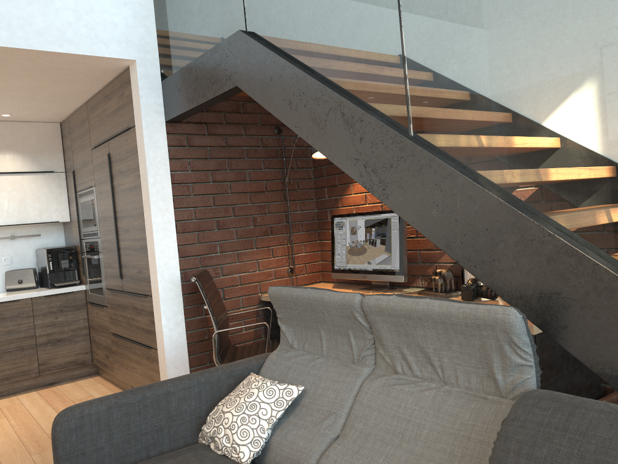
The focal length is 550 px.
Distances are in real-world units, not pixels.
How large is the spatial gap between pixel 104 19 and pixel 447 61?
2475 mm

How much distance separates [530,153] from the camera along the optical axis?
5.35ft

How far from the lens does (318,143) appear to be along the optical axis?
2364 millimetres

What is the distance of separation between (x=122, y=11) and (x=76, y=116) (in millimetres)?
1576

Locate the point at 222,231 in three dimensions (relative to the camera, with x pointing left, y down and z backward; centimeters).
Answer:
(61, 0, -387)

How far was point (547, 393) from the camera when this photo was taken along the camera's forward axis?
144 centimetres

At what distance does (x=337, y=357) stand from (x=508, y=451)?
94 centimetres

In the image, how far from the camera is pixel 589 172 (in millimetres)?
1499

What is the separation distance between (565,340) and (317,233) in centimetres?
292

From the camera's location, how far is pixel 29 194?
502 centimetres

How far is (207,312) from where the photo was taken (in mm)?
3778

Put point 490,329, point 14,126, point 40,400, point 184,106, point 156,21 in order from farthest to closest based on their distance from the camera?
point 14,126
point 40,400
point 156,21
point 184,106
point 490,329

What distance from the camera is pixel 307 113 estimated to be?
240cm

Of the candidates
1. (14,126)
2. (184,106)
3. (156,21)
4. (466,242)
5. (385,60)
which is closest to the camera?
(466,242)

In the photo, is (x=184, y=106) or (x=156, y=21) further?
(x=156, y=21)

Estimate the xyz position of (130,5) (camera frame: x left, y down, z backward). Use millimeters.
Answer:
(1151, -1463, -3525)

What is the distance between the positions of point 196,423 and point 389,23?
1784 millimetres

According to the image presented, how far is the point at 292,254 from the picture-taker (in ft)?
13.6

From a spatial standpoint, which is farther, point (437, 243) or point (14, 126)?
point (14, 126)

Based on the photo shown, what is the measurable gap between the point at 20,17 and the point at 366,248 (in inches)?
99.0

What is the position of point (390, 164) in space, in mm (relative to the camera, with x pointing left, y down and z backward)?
(-303, -250, -2032)

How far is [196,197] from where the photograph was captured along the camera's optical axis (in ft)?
12.3

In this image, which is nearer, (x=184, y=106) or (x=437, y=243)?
(x=437, y=243)
